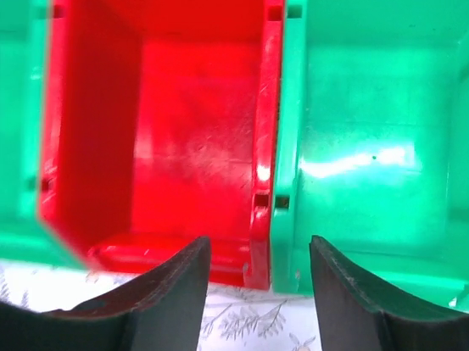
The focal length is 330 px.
Measured from the fingertips, the red plastic bin at (159, 139) is 13.7 centimeters away.
Taken left-right from the claw, the green bin at (404, 158) is located 9.7 centimeters right.
Projected onto the approach axis, the distance from the fingertips to the green bin at (404, 158) comes to 8.6 centimeters.
